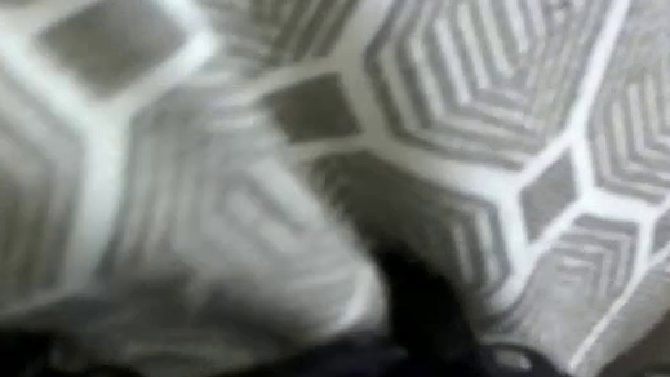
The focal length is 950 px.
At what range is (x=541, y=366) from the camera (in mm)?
131

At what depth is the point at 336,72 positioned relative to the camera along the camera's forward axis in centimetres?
12.1

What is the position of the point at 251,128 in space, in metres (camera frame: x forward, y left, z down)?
(0.111, 0.010, -0.007)

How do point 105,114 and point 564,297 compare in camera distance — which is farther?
point 564,297

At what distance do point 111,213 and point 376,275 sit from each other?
1.99 inches

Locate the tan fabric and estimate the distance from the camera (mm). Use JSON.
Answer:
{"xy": [242, 244], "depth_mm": 116}

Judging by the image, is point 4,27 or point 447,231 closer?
point 4,27

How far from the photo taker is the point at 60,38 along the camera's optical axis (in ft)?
0.304

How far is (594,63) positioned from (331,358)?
0.062m

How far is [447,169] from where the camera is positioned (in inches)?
5.36

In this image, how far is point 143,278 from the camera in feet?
0.365

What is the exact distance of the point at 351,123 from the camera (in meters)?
0.127

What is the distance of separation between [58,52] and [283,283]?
0.045 meters

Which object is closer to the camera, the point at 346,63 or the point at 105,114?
the point at 105,114

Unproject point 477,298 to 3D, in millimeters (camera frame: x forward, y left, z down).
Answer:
(150, -21, 17)

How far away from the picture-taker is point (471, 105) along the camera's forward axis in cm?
13.4

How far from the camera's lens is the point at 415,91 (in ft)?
0.418

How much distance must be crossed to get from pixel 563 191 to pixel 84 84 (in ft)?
0.285
